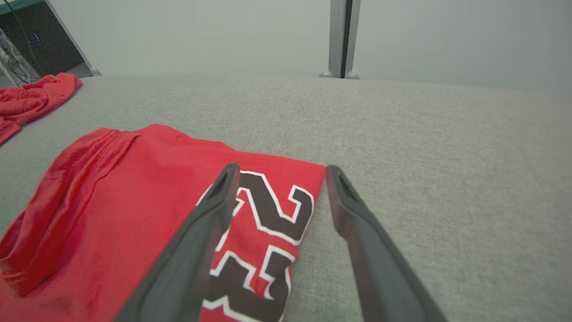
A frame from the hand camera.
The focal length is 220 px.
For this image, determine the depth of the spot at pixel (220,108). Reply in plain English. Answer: The camera sees the spot at pixel (220,108) at a depth of 280 mm.
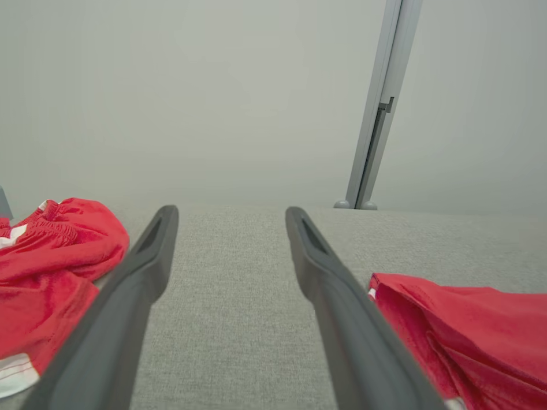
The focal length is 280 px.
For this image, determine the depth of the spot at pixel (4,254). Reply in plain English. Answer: The camera sees the spot at pixel (4,254) at a depth of 239 mm.
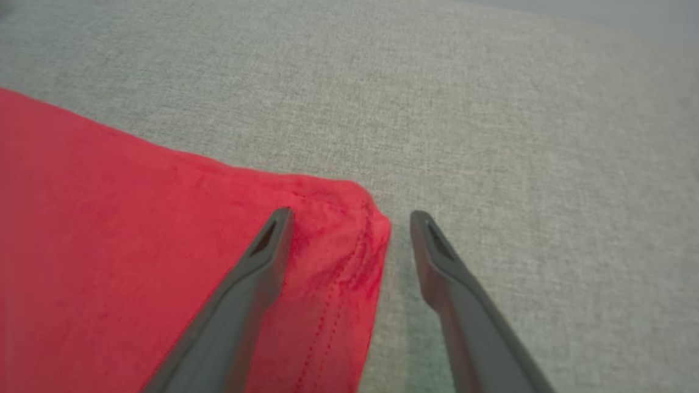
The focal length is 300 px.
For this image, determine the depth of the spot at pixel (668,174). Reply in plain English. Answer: The camera sees the spot at pixel (668,174) at a depth of 131 mm.
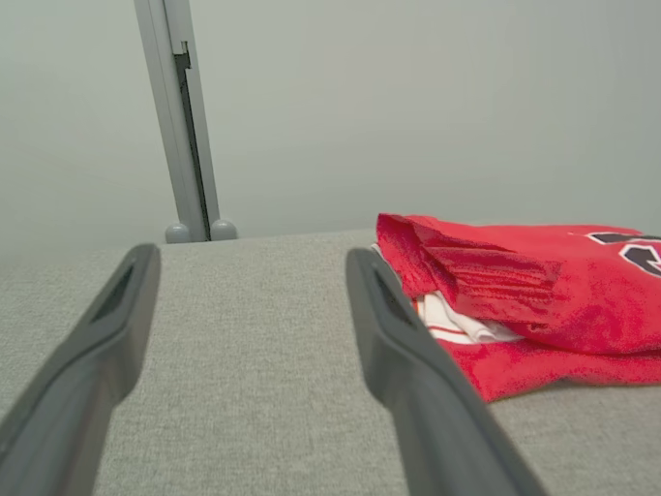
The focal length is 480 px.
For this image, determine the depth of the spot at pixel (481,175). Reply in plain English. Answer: The camera sees the spot at pixel (481,175) at a depth of 697 mm.
